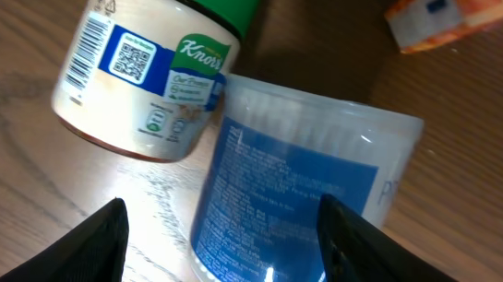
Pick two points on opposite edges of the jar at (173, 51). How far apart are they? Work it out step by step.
Actual span ≈ 6.1 cm
Edge pixels: (83, 16), (227, 73)
Span in pixels = √((227 − 83)² + (73 − 16)²) = 155 px
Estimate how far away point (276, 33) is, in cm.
16.7
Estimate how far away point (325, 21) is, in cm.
16.6
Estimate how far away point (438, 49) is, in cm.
16.6
